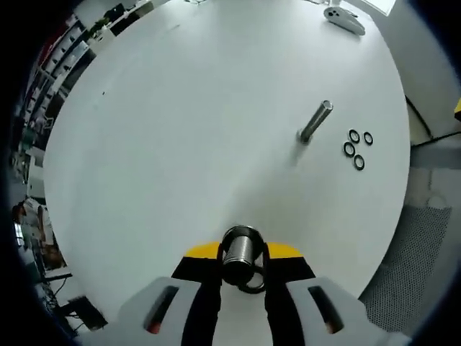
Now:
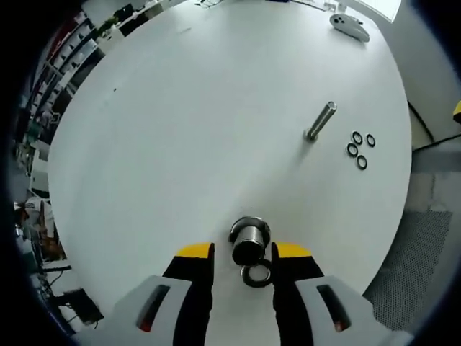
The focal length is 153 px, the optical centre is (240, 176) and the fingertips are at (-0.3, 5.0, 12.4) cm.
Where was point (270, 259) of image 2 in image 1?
[261, 263]
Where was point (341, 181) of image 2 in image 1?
[338, 182]
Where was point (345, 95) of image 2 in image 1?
[339, 90]
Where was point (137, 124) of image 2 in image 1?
[129, 126]
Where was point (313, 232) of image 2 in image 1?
[308, 233]
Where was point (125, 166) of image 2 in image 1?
[119, 169]
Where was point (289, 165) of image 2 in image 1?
[283, 166]
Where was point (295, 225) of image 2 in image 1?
[290, 226]
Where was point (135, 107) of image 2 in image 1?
[126, 108]
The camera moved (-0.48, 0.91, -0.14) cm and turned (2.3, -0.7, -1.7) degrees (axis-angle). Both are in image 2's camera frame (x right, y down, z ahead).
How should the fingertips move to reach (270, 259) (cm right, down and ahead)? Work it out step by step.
Match in image 1: (261, 263)
Lens distortion: too large to triangulate
Depth by eye ~ 13.7 cm
Right of the camera ~ 3.0 cm
Down from the camera ~ 8.5 cm
Offset = (right, down, depth) - fingertips = (3.0, 8.5, 13.7) - (-0.3, 5.0, 12.4) = (3.3, 3.5, 1.3) cm
Would closing now pinch that exact spot? no
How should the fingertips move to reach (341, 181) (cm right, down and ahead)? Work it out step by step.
Match in image 1: (338, 182)
Lens distortion: significant, but it mostly cancels in the depth
Without the rotation = (338, 182) rotated by (-2.3, 0.7, 1.7) degrees = (341, 191)
Disparity in y = 191 - 181 = 10 px
Pixels from centre = 191 - 176 = 15 px
Depth = (focal length * move down - pixels from centre * move ahead) / disparity = (153 * 0.91 - 15 * (-0.14)) / 10 = (139.23 - (-2.1)) / 10 = 141.33 / 10 = 14.1 cm
Right of the camera ~ 11.1 cm
Down from the camera ~ 0.6 cm
Offset = (right, down, depth) - fingertips = (11.1, 0.6, 14.1) - (-0.3, 5.0, 12.4) = (11.4, -4.4, 1.7) cm
Would closing now pinch that exact spot? no
